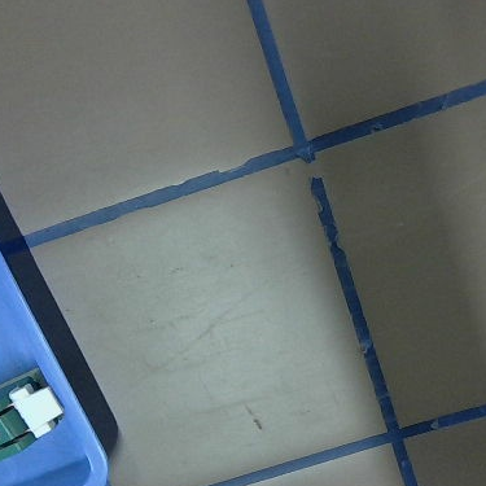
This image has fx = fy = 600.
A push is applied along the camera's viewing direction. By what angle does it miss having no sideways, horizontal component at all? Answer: 12°
